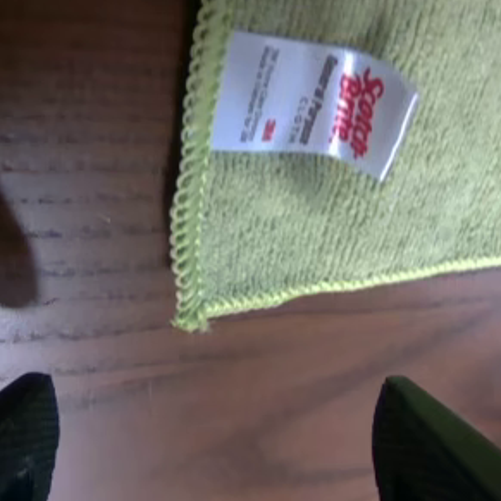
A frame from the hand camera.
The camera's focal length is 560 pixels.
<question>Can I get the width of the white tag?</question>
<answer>That'd be about 2.0 cm.</answer>
